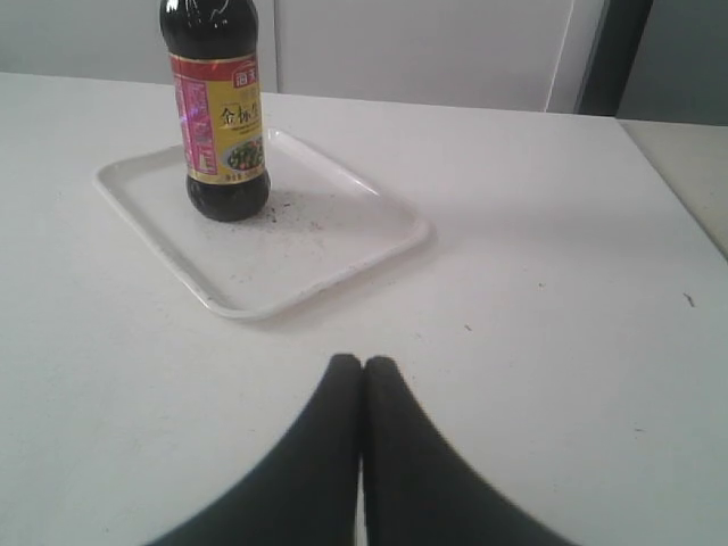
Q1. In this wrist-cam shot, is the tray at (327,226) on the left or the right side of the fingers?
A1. left

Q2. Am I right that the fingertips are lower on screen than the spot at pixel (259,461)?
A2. no

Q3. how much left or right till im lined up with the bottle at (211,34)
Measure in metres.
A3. left: 0.095 metres

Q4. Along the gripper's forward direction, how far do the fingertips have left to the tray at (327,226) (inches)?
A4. 13.2 inches

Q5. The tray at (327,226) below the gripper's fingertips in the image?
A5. no

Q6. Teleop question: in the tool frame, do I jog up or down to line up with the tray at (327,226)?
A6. down

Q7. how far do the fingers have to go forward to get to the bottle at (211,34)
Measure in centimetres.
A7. 29.3 centimetres

